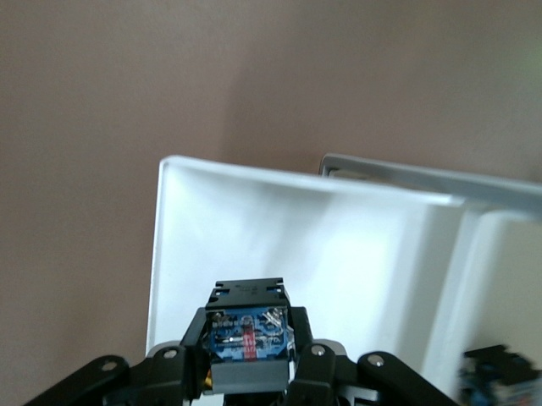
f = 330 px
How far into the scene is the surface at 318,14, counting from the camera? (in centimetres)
34.4 cm
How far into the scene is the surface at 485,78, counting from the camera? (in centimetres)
40.9 cm
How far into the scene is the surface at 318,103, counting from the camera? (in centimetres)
36.6 cm
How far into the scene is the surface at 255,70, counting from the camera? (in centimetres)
34.3 cm
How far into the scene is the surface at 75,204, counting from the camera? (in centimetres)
33.2 cm
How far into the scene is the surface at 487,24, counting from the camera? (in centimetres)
39.3 cm
